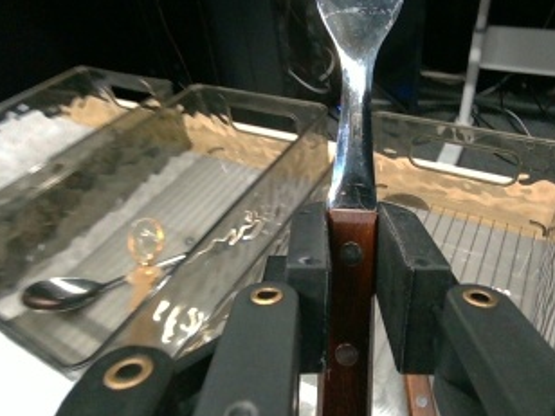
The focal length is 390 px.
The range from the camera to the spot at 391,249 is eight centimetres.
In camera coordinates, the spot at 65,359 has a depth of twenty-eight centimetres.
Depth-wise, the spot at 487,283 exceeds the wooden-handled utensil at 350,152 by seventeen centimetres.
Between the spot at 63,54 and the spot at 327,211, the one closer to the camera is the spot at 327,211.
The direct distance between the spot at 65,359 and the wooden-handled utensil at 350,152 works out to twenty-eight centimetres.
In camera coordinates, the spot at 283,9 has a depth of one hundred twenty-nine centimetres.
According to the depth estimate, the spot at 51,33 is one hundred twenty centimetres from the camera.
